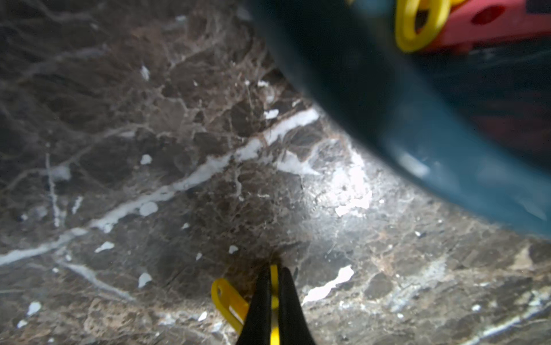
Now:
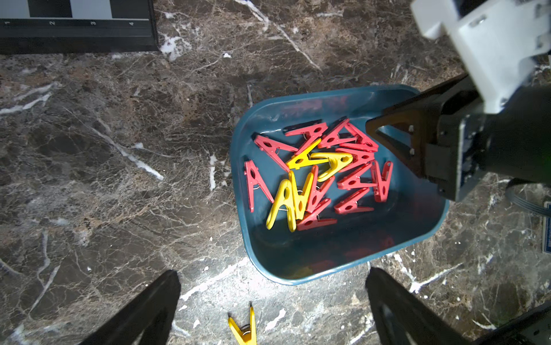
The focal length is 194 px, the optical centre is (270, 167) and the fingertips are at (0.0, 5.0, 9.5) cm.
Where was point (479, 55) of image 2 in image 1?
out of view
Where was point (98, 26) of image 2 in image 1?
out of view
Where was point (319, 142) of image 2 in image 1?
out of view
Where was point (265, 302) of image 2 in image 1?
[307, 251]
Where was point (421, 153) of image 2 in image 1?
out of view
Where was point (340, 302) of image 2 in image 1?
[487, 262]
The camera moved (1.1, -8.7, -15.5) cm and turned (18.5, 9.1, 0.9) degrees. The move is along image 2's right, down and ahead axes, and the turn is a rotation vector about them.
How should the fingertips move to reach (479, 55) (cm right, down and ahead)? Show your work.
Same point in image 1: out of view, so can't triangulate
Estimated depth ≈ 11.7 cm
Right of the camera ≈ 12.7 cm
Down from the camera ≈ -6.3 cm
From the fingertips = (right, down, depth) - fingertips = (12.7, -6.3, 11.7) - (0.0, 5.0, 9.5) = (12.7, -11.3, 2.2) cm
Between the fingers? no
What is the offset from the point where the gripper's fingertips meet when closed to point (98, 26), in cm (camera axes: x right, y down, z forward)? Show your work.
Same point in image 1: out of view, so can't triangulate
Estimated depth ≈ 18.2 cm
Right of the camera ≈ -16.2 cm
Down from the camera ≈ -12.5 cm
From the fingertips = (right, down, depth) - fingertips = (-16.2, -12.5, 18.2) - (0.0, 5.0, 9.5) = (-16.2, -17.5, 8.7) cm
Between the fingers? no
